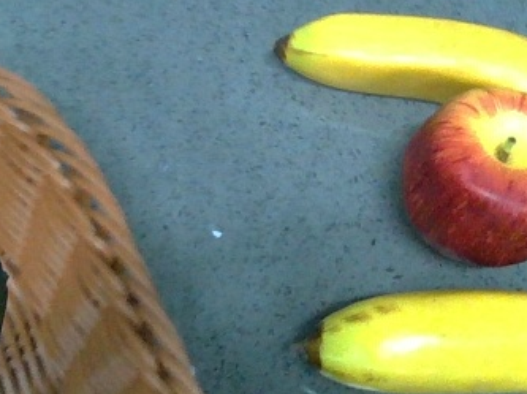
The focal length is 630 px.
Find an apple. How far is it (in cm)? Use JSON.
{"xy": [496, 166], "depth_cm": 22.9}
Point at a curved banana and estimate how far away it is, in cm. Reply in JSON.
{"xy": [447, 340], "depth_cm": 22.1}
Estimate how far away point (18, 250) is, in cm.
24.3
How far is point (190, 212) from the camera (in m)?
0.280
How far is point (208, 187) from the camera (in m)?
0.287
